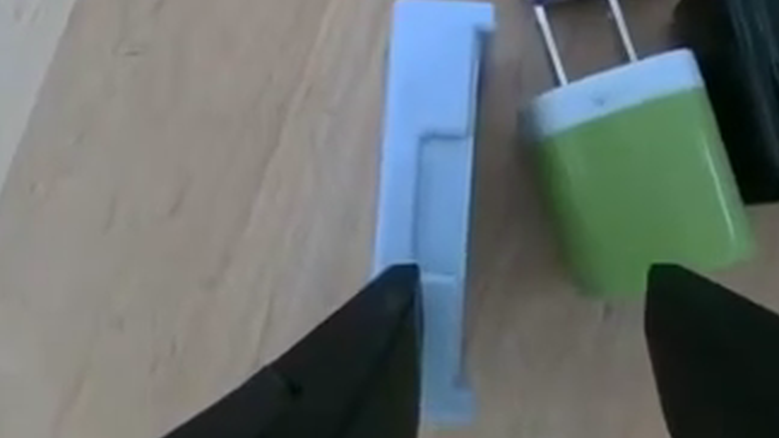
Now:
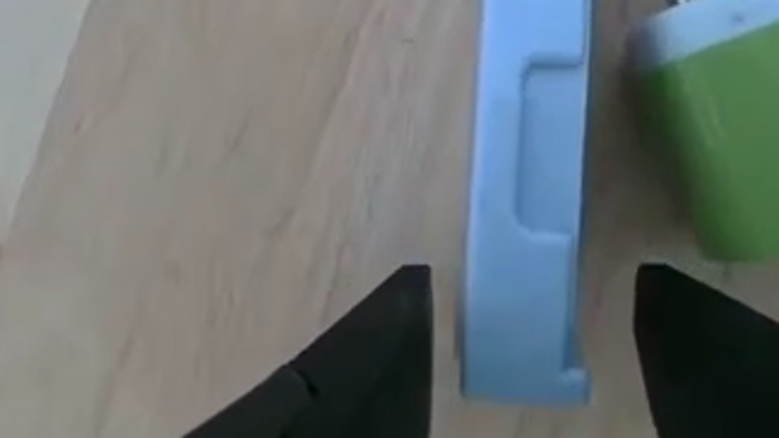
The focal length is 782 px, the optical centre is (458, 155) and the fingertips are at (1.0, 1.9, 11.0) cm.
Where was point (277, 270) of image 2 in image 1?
[215, 317]
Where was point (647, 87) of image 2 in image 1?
[535, 155]
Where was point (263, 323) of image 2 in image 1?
[202, 365]
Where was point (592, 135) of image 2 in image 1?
[481, 196]
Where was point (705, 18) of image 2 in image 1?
[576, 100]
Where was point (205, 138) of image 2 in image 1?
[149, 200]
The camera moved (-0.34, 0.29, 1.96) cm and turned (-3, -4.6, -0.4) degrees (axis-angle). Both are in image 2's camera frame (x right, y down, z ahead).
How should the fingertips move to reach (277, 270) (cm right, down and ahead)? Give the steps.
Match in image 1: (215, 317)
Lens distortion: small
Corrected for the turn = (215, 317) rotated by (3, 4.6, 0.4) degrees = (283, 270)
Disparity in x = 283 - 277 = 6 px, too small to triangulate
Depth ≈ 12.9 cm
Right of the camera = (x - centre x) × depth / focal length = (277 - 458) × 12.9 / 782 = -3.0 cm
Down from the camera = (y - centre y) × depth / focal length = (270 - 155) × 12.9 / 782 = 1.9 cm
From the fingertips = (right, down, depth) - fingertips = (-3.0, 1.9, 12.9) - (1.0, 1.9, 11.0) = (-4.0, 0.0, 1.9) cm
Would the fingertips close on that exact spot? no
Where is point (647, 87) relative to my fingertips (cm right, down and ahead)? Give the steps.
Match in image 1: (535, 155)
Lens distortion: small
Corrected for the turn = (535, 155) rotated by (3, 4.6, 0.4) degrees = (599, 115)
Disparity in x = 599 - 647 = -48 px
Pixels from centre = 599 - 458 = 141 px
Depth = (focal length × move right - pixels from centre × move ahead) / disparity = (782 × (-0.34) - 141 × 1.96) / (-48) = (-265.88 - 276.36) / (-48) = -542.24 / (-48) = 11.3 cm
Right of the camera = (x - centre x) × depth / focal length = (647 - 458) × 11.3 / 782 = 2.7 cm
Down from the camera = (y - centre y) × depth / focal length = (87 - 155) × 11.3 / 782 = -1.0 cm
From the fingertips = (right, down, depth) - fingertips = (2.7, -1.0, 11.3) - (1.0, 1.9, 11.0) = (1.7, -2.9, 0.3) cm
Would the fingertips close on that exact spot? no
